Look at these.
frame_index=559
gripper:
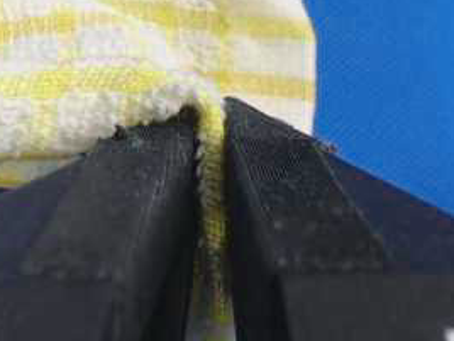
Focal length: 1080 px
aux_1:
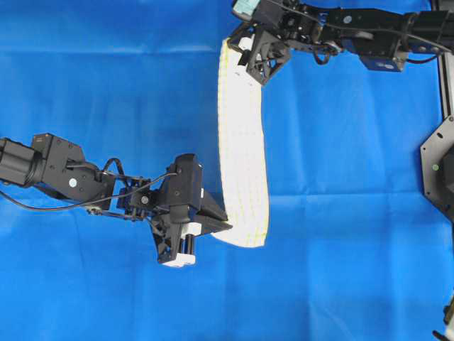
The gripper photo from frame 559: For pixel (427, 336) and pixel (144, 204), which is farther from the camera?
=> Pixel (144, 204).
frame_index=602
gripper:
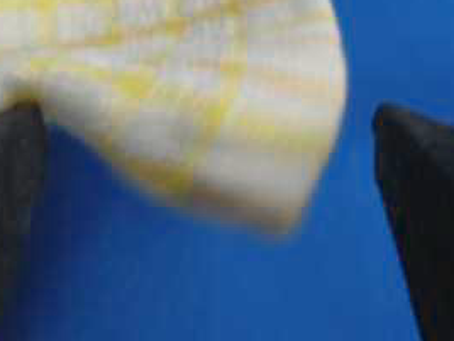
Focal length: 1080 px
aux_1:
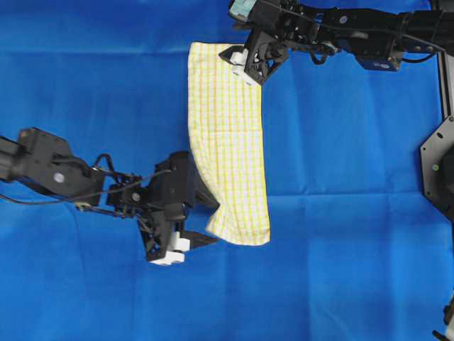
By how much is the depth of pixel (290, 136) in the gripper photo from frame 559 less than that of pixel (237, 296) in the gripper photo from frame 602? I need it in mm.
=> 74 millimetres.
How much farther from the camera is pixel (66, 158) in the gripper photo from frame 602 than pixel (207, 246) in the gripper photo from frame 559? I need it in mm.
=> 75 millimetres.
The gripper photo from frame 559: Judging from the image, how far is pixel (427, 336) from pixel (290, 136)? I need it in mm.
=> 63 millimetres.
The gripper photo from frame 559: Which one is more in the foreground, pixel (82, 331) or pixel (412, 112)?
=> Pixel (82, 331).
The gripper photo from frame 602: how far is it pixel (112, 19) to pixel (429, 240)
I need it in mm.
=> 84 millimetres.
